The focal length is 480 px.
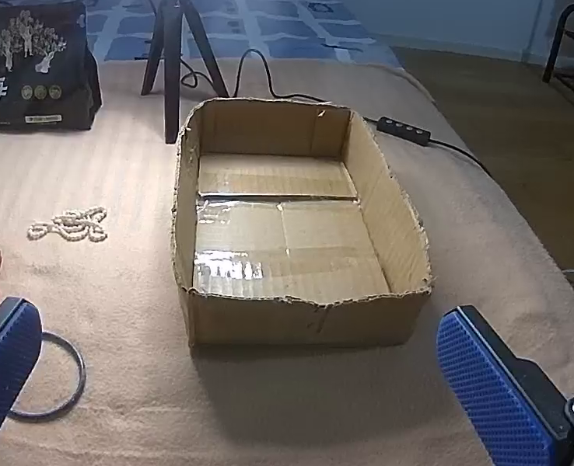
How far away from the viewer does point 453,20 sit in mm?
1866

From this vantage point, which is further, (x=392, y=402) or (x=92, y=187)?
(x=92, y=187)

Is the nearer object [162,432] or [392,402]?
[162,432]

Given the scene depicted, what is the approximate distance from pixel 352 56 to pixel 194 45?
0.964ft

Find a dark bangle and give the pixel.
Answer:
(57, 374)

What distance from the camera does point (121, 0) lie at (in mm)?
1006

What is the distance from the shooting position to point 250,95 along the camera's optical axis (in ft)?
2.10

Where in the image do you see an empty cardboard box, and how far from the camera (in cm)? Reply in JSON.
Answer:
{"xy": [294, 229], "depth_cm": 42.7}

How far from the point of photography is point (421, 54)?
6.151ft

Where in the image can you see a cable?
[434, 141]

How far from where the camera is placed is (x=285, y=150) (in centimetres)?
51.3

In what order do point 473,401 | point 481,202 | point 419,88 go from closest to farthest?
point 473,401 → point 481,202 → point 419,88

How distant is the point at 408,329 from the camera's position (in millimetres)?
333

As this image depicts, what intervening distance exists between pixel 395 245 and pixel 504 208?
20.1 cm

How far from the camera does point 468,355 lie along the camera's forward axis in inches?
3.92

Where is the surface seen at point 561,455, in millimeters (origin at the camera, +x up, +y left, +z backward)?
(-39, -47, -65)

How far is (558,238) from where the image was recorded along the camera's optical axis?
103.3 cm

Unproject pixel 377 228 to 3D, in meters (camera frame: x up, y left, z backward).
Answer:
(0.003, -0.080, -0.421)

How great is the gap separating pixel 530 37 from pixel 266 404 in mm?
2270

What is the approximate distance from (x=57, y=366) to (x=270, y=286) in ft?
0.56
